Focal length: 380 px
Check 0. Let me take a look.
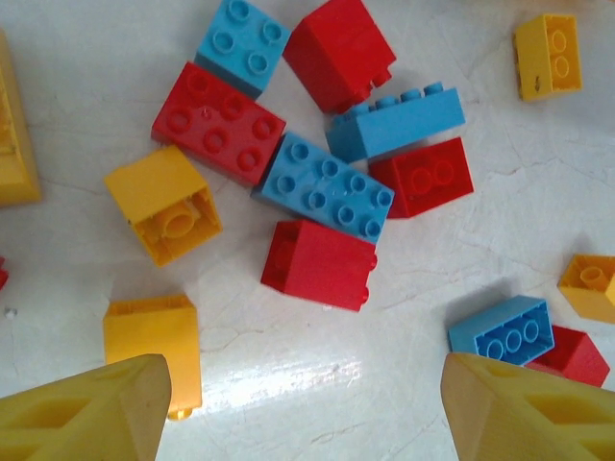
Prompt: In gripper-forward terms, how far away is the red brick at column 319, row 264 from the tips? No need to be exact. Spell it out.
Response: Seventy millimetres.

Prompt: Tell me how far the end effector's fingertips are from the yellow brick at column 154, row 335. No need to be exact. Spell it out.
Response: Sixty-eight millimetres.

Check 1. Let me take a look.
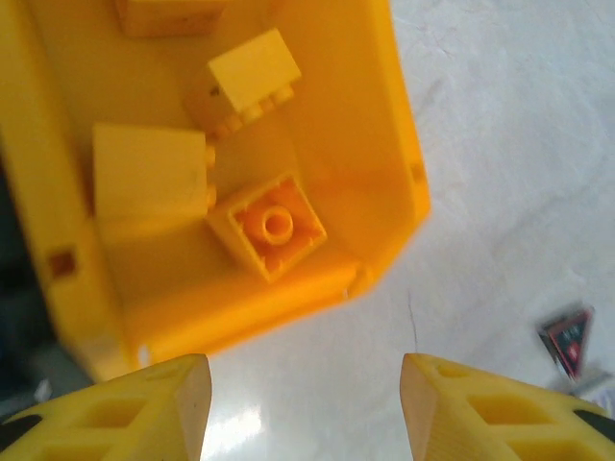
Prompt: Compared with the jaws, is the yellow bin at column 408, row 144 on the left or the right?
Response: Right.

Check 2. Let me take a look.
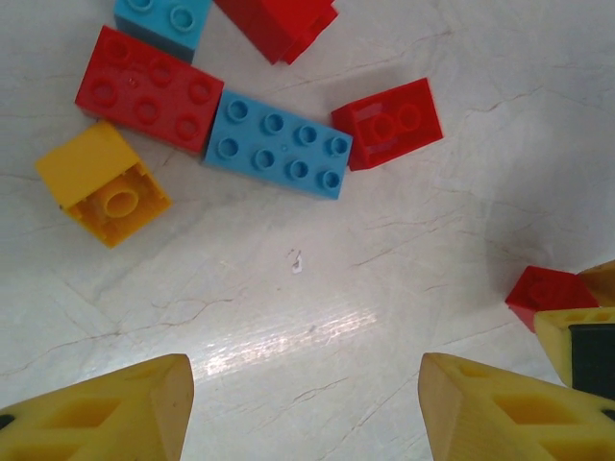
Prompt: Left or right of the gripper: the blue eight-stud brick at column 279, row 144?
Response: Left.

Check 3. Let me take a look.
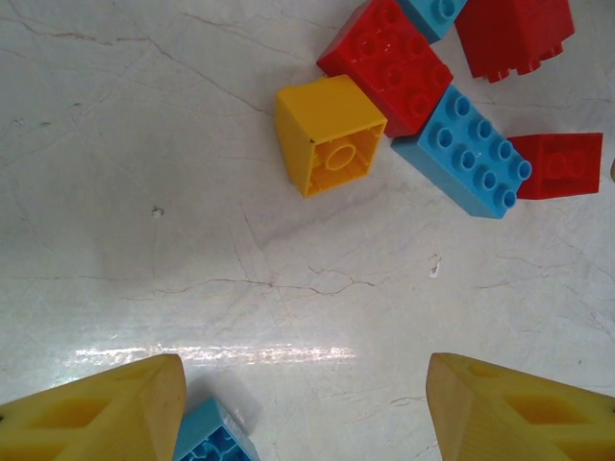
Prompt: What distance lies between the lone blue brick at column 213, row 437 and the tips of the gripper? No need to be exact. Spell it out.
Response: Eighty millimetres.

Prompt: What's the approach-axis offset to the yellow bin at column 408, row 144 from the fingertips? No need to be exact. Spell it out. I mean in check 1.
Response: Sixty-six millimetres.

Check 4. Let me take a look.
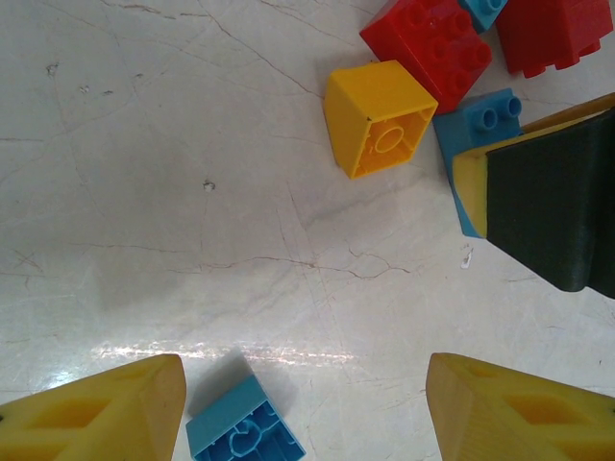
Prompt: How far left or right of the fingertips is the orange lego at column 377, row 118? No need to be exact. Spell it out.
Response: Right by twenty-five millimetres.

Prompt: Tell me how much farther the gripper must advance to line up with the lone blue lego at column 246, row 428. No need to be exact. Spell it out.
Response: Twenty-seven millimetres.

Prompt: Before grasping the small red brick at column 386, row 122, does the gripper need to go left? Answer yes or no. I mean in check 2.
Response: No.

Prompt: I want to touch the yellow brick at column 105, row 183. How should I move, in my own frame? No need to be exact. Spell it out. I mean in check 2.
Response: Left by seventy millimetres, then up by thirty millimetres, then forward by fifty-eight millimetres.

